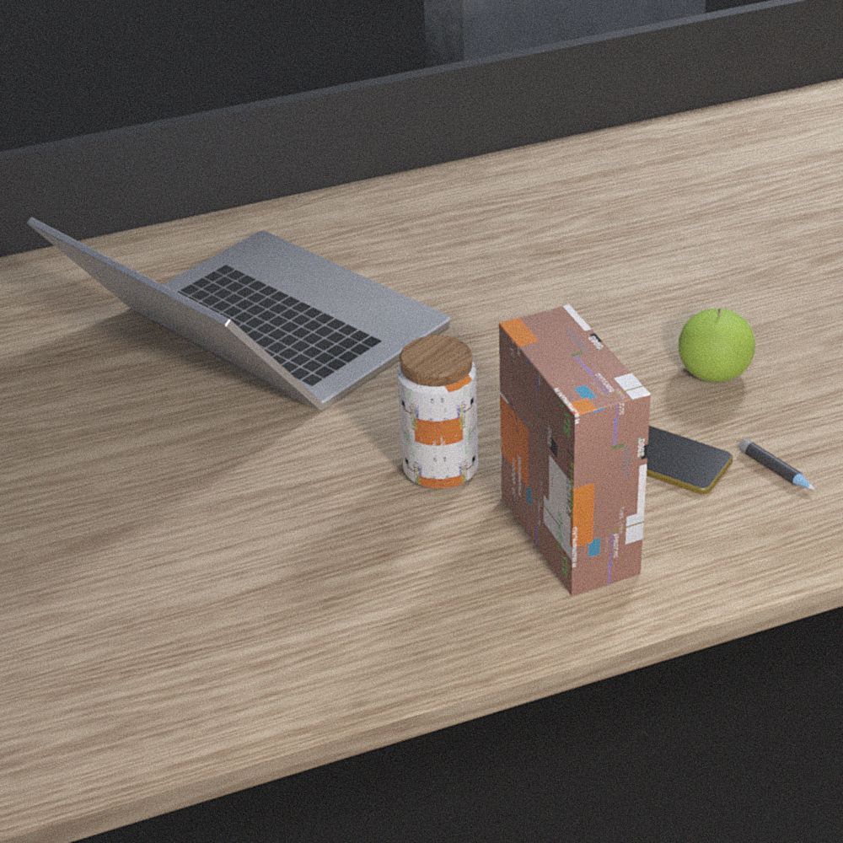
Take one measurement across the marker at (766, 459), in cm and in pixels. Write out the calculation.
Physical size ~ 9.1 cm
Opposite edges: (741, 443), (814, 489)
Apparent size = sqrt((814 - 741)**2 + (489 - 443)**2) = 86 px
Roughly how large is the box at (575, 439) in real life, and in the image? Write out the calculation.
Physical size ~ 26.4 cm
Opposite edges: (573, 309), (578, 593)
Apparent size = sqrt((578 - 573)**2 + (593 - 309)**2) = 284 px
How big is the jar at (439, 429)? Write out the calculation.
Physical size ~ 15.5 cm
Opposite edges: (434, 336), (443, 488)
Apparent size = sqrt((443 - 434)**2 + (488 - 336)**2) = 152 px
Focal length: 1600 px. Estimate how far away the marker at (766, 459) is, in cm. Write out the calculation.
Distance = focal length * physical size / apparent size = 1600 * 9.1 / 86 = 169.3 cm
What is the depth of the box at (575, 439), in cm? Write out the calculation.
Distance = focal length * physical size / apparent size = 1600 * 26.4 / 284 = 148.7 cm
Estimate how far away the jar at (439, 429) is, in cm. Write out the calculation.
Distance = focal length * physical size / apparent size = 1600 * 15.5 / 152 = 163.2 cm
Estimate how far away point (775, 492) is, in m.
1.598
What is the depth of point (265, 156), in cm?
207.4
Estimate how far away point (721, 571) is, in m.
1.511
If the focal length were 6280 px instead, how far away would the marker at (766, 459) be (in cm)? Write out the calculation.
Distance = focal length * physical size / apparent size = 6280 * 9.1 / 86 = 664.5 cm
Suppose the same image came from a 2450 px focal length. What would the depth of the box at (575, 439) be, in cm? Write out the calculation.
Distance = focal length * physical size / apparent size = 2450 * 26.4 / 284 = 227.7 cm
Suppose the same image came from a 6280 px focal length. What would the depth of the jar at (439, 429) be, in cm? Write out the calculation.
Distance = focal length * physical size / apparent size = 6280 * 15.5 / 152 = 640.4 cm
